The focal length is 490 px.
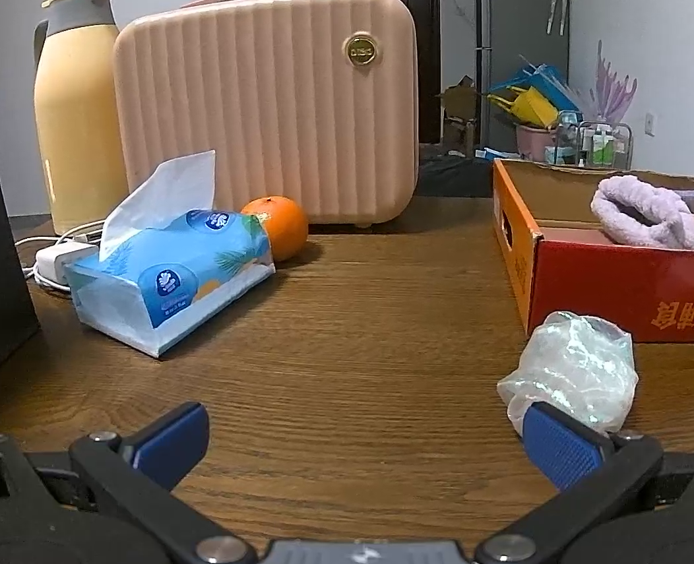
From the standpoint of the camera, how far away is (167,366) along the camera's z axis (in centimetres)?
30.0

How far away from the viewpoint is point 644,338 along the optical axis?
288mm

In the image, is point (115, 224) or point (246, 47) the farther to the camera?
point (246, 47)

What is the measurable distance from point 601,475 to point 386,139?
0.403 metres

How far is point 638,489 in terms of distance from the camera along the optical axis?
0.244ft

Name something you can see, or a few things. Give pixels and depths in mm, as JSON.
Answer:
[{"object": "yellow thermos", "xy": [74, 109], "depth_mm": 472}, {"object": "pink ribbed case", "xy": [265, 109], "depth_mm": 441}, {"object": "blue tissue pack", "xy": [173, 280], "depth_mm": 304}]

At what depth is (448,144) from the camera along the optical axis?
4.475 m

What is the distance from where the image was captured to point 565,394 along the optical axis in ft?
0.623

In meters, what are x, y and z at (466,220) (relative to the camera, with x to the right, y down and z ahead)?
(0.127, -0.066, 0.518)

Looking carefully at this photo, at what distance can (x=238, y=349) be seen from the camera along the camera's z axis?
1.037ft

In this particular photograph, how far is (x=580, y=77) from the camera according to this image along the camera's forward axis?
7.910 feet

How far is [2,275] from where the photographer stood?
0.982 feet

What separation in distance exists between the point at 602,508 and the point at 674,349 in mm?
280

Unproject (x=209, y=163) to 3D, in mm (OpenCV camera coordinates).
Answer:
(-107, -91, 364)

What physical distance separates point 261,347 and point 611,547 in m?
0.279

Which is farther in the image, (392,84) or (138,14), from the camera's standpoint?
(138,14)

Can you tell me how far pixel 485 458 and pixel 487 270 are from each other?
0.708 feet

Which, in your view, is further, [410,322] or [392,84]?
[392,84]
